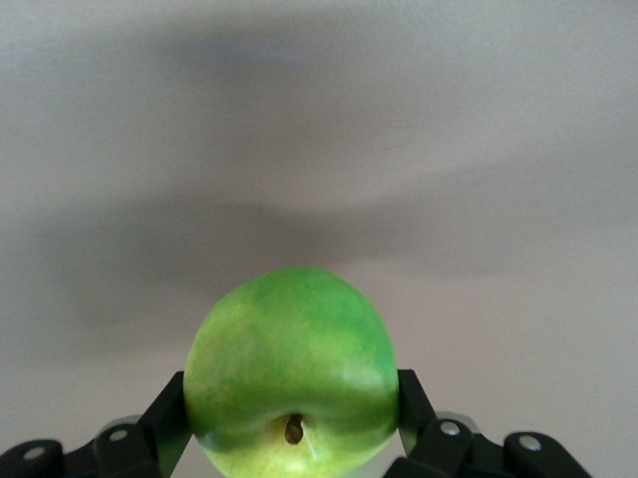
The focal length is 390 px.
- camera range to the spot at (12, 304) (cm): 29.0
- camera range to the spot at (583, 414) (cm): 36.3
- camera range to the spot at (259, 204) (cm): 24.4
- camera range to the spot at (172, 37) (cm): 19.4
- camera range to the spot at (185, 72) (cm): 20.3
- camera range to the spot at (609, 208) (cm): 24.5
